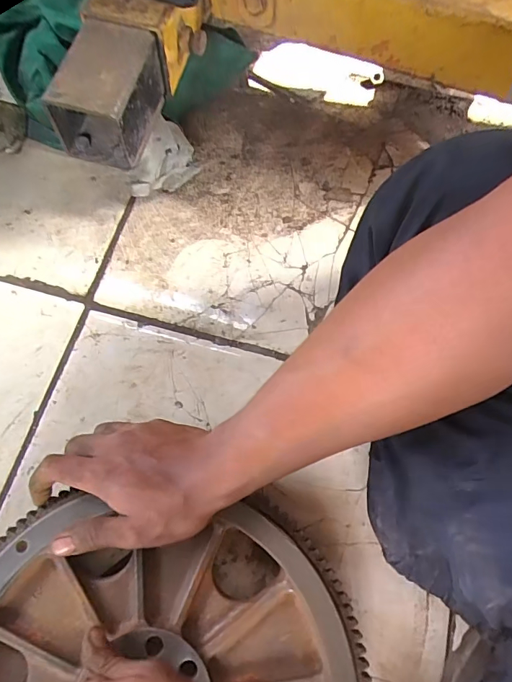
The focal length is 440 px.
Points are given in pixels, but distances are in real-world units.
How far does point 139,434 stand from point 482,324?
10.20 inches

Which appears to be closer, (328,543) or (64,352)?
(328,543)

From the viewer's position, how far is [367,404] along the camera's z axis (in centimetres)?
23.3

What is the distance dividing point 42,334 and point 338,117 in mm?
433

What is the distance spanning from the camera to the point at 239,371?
438 mm

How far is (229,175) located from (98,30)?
19.3 cm

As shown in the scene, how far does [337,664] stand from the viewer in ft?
1.05

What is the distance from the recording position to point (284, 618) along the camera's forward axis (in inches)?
13.44

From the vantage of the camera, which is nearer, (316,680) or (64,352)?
(316,680)

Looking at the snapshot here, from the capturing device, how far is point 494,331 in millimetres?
196

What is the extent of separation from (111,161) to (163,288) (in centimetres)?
13.2

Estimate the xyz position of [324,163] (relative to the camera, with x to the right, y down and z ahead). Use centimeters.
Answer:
(8.1, -21.0, 52.1)

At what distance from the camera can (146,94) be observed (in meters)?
0.38

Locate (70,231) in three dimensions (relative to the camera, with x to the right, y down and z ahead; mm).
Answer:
(-201, -119, 478)

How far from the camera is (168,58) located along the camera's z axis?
1.280ft

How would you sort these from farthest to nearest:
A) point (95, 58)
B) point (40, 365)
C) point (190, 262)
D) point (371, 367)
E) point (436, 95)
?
point (436, 95)
point (190, 262)
point (40, 365)
point (95, 58)
point (371, 367)

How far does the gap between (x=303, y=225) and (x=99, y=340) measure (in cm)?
25.5

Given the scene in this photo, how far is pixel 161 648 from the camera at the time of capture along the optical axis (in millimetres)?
321

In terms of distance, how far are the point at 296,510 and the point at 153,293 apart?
0.841ft

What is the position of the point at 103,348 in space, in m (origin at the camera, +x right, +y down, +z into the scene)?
(-0.152, 0.008, 0.441)

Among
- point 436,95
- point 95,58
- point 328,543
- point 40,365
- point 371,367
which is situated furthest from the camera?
point 436,95

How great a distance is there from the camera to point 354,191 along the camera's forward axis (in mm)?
514
